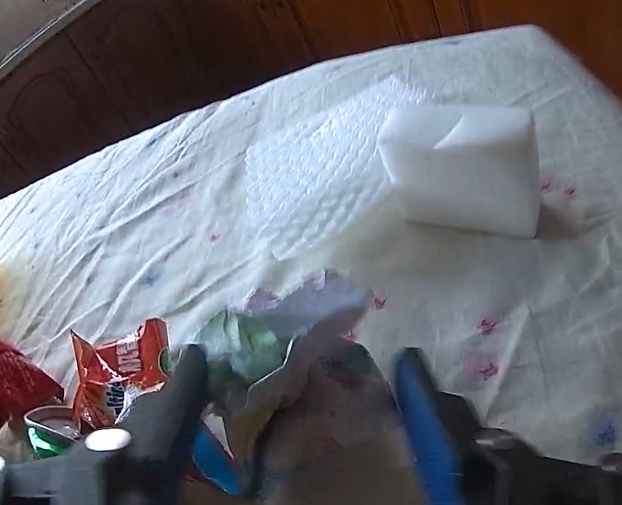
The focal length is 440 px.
- depth reading for the crumpled pale wrapper near (291, 330): 4.8 in
- point (459, 389) distance from lens: 5.6 in
- point (80, 414) depth value: 5.4 in
- which farther point (38, 141) vs point (603, 280): point (38, 141)
- nearer the camera, point (507, 476) or point (393, 84): point (507, 476)
- viewer distance to point (326, 314): 4.9 in
- est. distance point (38, 141) to point (80, 414): 47.9 in
- est. distance point (507, 476) to the crumpled pale wrapper near (291, 330): 2.8 in
